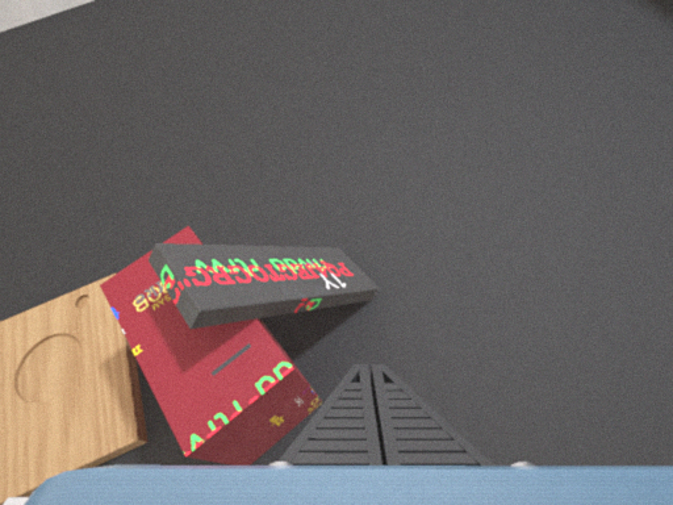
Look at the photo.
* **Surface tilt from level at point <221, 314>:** 89°
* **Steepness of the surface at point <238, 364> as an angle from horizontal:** 0°
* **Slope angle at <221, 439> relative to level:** 90°
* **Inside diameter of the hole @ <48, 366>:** 47mm
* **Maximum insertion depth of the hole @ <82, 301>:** 3mm
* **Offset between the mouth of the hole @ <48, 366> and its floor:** 3mm
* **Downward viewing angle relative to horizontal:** 58°
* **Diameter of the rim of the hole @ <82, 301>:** 11mm
